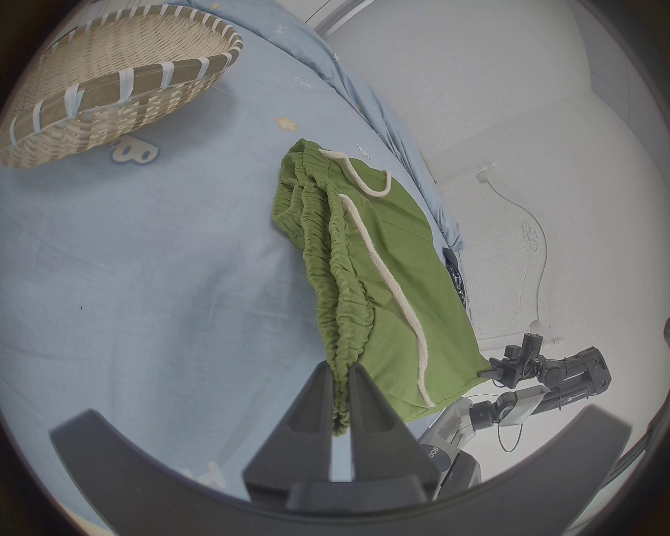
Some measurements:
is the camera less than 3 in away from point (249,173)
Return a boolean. false
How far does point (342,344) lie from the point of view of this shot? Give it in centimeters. 8.6 cm
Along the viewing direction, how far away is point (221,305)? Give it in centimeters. 11.3 cm
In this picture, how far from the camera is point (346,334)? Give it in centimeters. 8.8 cm
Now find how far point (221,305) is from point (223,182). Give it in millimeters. 105 mm
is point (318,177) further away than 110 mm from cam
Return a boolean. true
